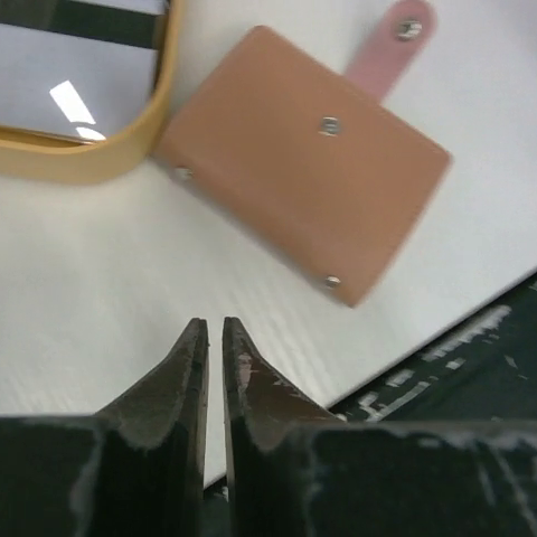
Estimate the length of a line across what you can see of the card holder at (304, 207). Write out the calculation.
True span ≈ 10.3 cm
Opposite edges: (239, 43), (434, 191)
Span in pixels = √((434 − 239)² + (191 − 43)²) = 245 px
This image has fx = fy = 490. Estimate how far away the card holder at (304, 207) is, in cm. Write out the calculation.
Depth = focal length × true span ÷ span in pixels = 490 × 10.3 ÷ 245 = 20.6 cm
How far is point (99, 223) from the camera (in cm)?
19.6
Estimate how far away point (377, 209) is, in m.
0.196
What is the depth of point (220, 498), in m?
0.187
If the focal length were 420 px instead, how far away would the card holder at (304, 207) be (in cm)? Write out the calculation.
Depth = focal length × true span ÷ span in pixels = 420 × 10.3 ÷ 245 = 17.7 cm
